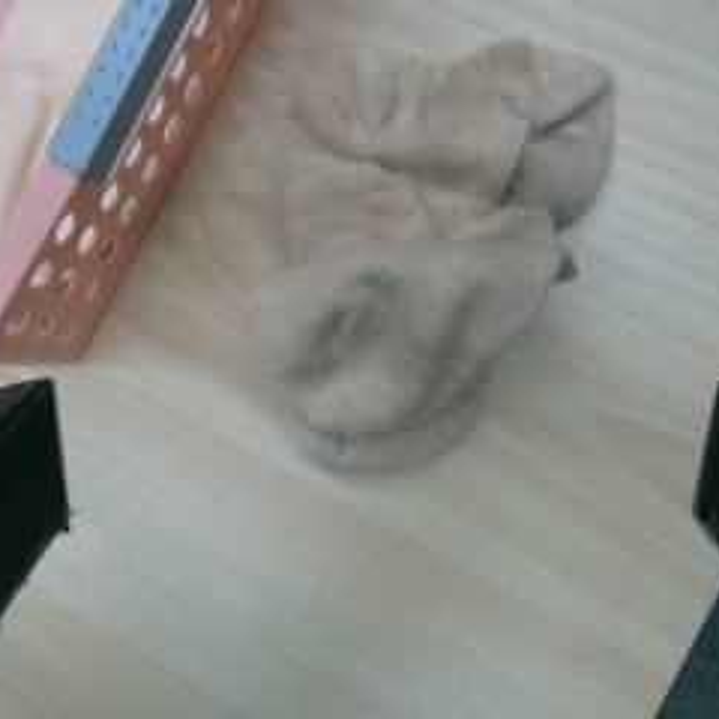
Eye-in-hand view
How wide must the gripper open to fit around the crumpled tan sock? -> 0.097 m.
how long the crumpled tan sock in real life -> 0.140 m.
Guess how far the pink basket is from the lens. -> 0.210 m.
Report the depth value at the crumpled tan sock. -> 0.194 m.
